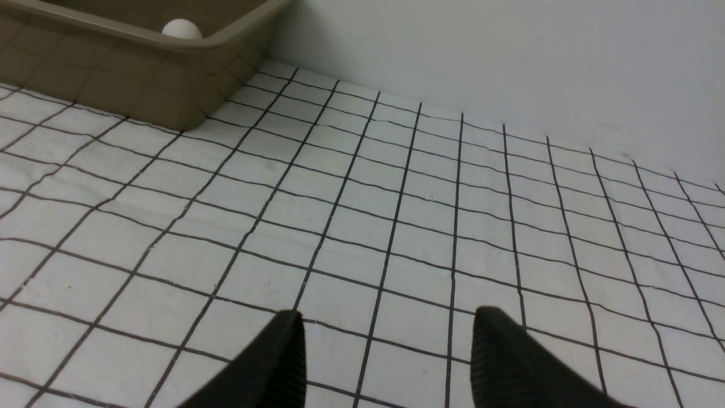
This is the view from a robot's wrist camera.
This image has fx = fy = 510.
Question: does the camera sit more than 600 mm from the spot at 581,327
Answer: No

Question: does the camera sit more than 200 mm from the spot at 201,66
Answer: Yes

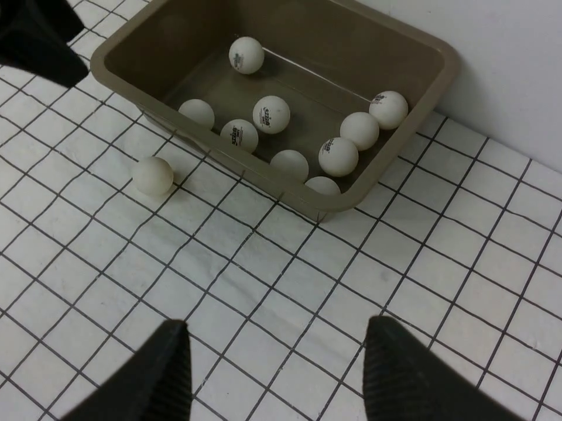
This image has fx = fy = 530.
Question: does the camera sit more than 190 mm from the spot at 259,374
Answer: Yes

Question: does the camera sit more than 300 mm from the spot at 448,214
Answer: Yes

